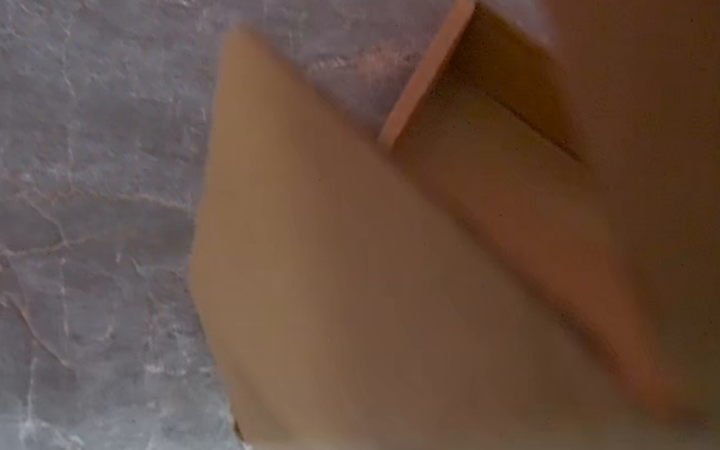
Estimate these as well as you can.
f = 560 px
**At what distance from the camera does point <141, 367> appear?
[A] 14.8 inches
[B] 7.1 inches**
B

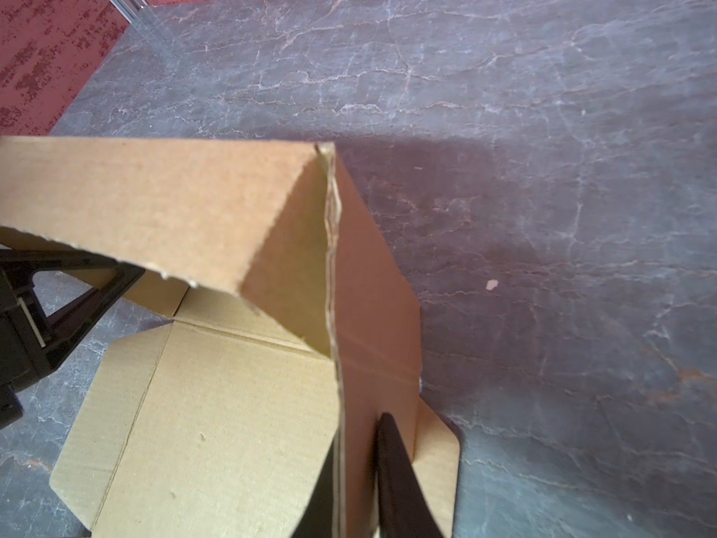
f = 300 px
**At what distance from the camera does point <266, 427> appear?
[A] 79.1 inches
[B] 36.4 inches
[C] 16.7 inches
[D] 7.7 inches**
D

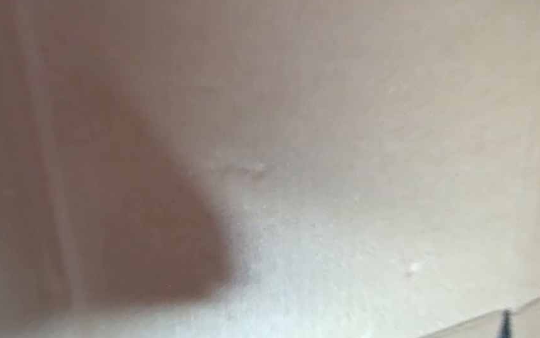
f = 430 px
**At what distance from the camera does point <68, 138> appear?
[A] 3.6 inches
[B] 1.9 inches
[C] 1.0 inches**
A

